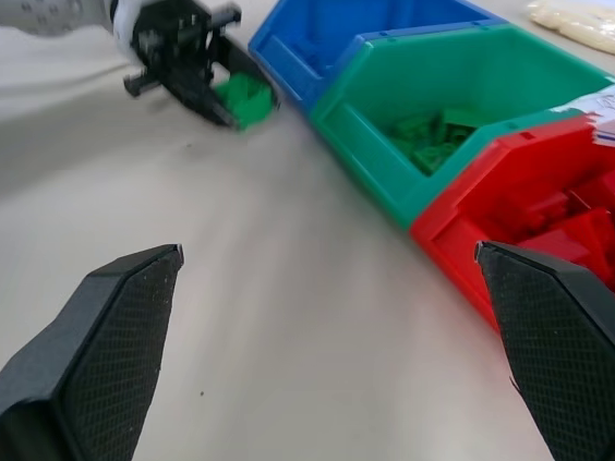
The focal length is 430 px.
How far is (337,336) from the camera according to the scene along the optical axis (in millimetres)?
218

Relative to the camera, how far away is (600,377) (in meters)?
0.06

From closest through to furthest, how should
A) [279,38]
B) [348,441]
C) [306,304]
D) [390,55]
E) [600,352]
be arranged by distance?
[600,352] < [348,441] < [306,304] < [390,55] < [279,38]

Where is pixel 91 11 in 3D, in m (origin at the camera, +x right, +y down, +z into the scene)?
(-0.164, -0.166, 0.322)

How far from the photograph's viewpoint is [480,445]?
7.23 inches

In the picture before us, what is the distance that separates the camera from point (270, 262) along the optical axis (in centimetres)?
25.1

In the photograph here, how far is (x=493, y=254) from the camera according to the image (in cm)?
9.6

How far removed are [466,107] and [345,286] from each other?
0.21 m

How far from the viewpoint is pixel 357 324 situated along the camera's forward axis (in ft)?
0.73

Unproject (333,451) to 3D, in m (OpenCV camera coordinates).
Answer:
(0.011, 0.092, 0.180)

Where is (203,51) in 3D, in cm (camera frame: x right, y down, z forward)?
(-8.3, -14.3, 34.0)

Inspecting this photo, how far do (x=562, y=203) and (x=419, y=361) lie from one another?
4.60 inches

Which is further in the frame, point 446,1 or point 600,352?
point 446,1

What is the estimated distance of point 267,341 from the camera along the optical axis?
21.4 cm

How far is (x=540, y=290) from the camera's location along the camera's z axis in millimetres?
77

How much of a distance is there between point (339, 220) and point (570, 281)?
20.7 centimetres

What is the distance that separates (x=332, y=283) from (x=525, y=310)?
0.530ft

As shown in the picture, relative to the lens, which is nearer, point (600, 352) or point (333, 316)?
point (600, 352)

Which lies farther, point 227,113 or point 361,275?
point 227,113

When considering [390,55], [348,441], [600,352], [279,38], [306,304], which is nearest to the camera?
[600,352]

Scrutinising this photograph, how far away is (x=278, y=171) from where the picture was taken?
31.0cm

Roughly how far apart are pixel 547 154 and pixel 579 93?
0.344ft

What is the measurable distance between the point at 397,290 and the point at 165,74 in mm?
229
